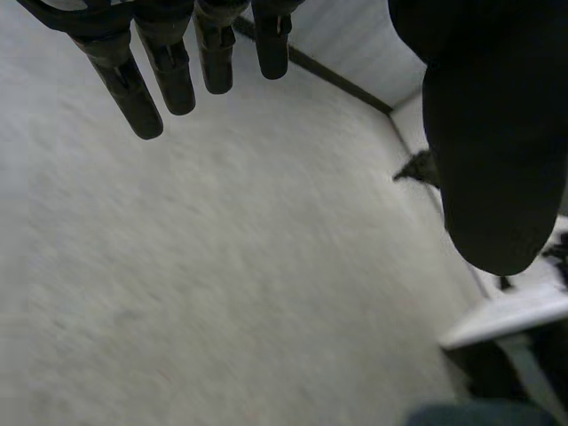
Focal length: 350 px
**Question:** Looking at this photo, what's the depth of the surface at [305, 215] (centimetres)?
**Answer:** 131.2

**Question:** Along the camera's depth axis, how much farther is the surface at [322, 128] than the surface at [130, 208] (centimetres)?
**Answer:** 97.1

**Question:** The surface at [116, 122] and the surface at [402, 257]: how much farther off is the second one (centimetres)?
**Answer:** 88.7

**Question:** Now find how far the surface at [322, 128] is from the surface at [116, 122]. Use centimetres.
**Answer:** 110.5

**Question:** the surface at [278, 280] further than 200 cm from cam
(Y/N)
**Answer:** N

**Question:** What depth does the camera see the surface at [223, 346] at (centimetres)?
**Answer:** 80.8

**Question:** Find the real distance, not the image one, between the surface at [305, 215] and the surface at [278, 280]. Use centimetres.
**Answer:** 34.8

